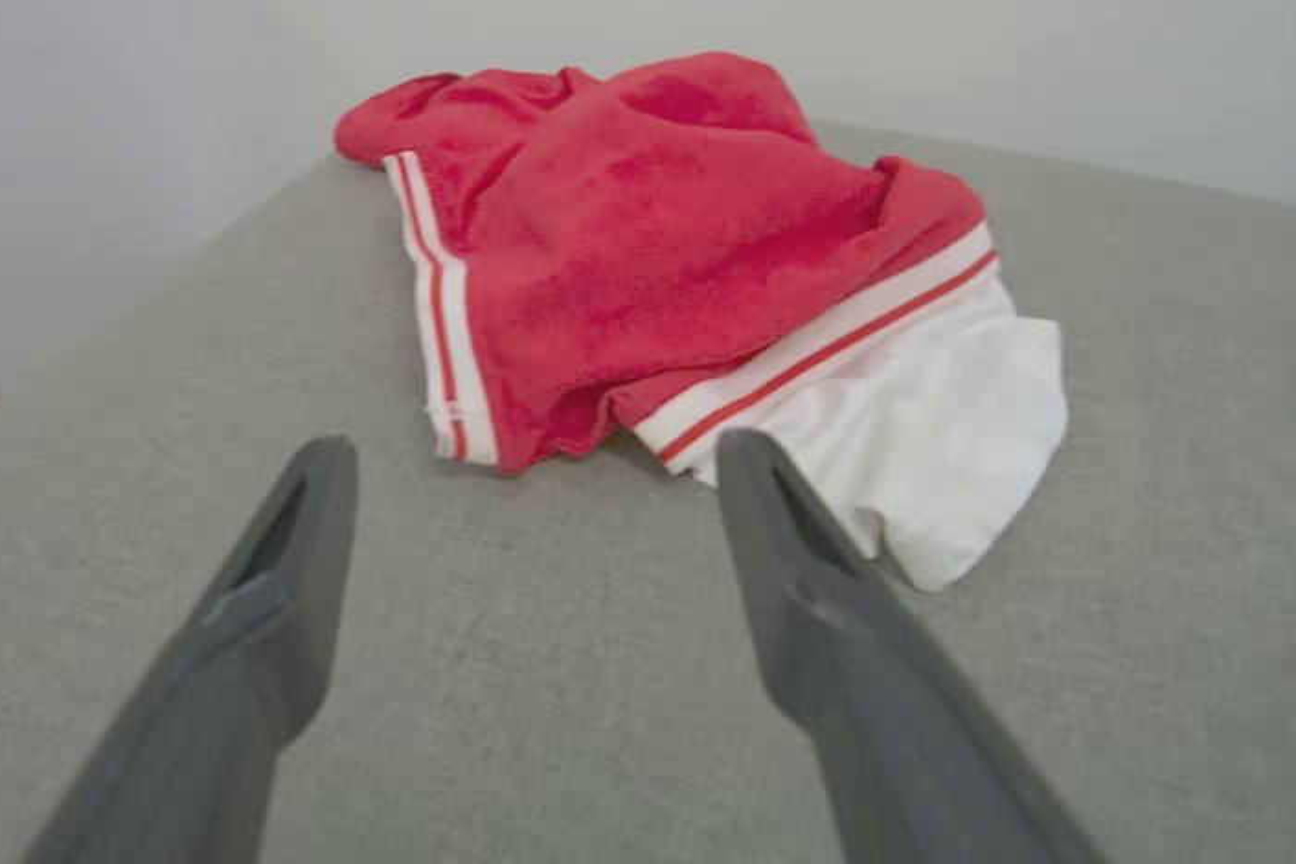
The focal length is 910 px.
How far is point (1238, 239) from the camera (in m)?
0.379
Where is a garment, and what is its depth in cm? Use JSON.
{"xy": [688, 282], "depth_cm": 26.4}
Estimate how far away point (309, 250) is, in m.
0.378
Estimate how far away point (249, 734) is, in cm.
7.4
